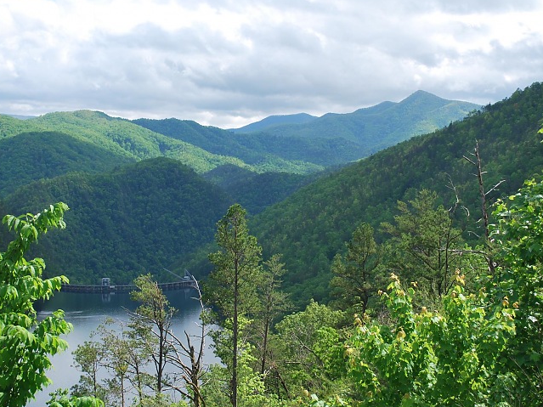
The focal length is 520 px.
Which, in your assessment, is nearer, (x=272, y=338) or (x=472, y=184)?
(x=272, y=338)

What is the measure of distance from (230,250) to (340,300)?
12.5 meters

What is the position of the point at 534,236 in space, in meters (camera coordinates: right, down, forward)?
(3.40, 0.43, 6.80)

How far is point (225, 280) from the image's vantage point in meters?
22.8

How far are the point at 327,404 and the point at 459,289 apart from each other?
2.39 meters

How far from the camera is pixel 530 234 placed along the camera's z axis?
687 cm

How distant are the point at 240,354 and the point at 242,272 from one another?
3.63 m

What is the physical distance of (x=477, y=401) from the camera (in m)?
7.00

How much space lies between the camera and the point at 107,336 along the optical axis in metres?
28.0

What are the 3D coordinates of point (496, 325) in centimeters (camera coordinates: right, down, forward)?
(274, 148, 638)

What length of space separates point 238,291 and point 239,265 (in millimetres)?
1237

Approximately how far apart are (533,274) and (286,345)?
23.5 meters

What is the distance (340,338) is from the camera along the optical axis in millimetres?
21984

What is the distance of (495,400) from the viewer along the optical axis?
21.6 ft

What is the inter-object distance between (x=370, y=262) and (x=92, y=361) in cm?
1649

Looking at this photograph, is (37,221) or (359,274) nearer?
(37,221)

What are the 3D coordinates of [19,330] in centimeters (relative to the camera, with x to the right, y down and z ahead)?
(-244, 122, 496)

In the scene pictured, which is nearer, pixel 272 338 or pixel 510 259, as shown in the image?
pixel 510 259

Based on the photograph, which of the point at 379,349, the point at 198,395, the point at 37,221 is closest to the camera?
the point at 37,221

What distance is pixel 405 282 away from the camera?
73.7ft

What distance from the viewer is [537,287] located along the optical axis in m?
6.95

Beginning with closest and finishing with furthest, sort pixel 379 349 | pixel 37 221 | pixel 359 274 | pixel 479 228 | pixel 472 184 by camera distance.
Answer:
pixel 37 221
pixel 379 349
pixel 359 274
pixel 479 228
pixel 472 184

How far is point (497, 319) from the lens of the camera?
6.58 m
